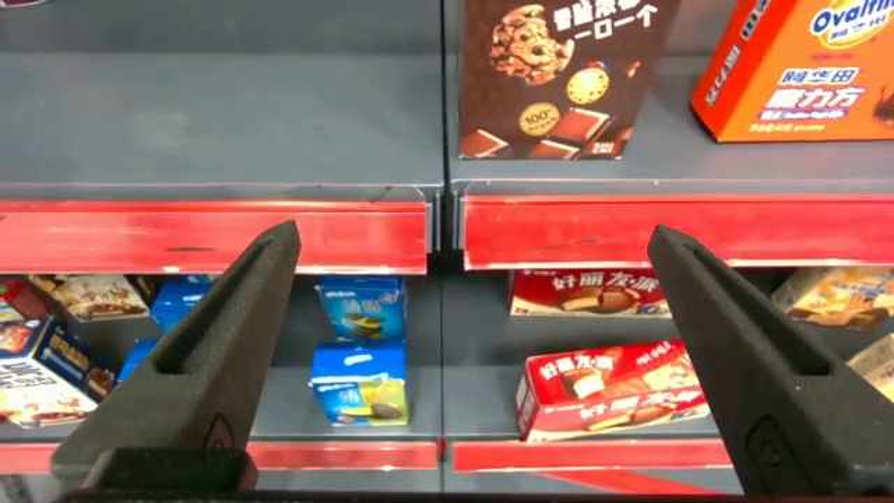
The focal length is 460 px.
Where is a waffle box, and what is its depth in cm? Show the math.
Pixel: (560, 55)
Edge pixels: (461, 80), (651, 80)
Apparent span = 651 − 461 = 190 px
Physical span ≈ 8.8 cm
Depth = focal length × physical span / apparent span = 460 × 8.8 / 190 = 21.3 cm
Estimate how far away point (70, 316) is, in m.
0.662
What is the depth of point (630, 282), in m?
0.624
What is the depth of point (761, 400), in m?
0.080
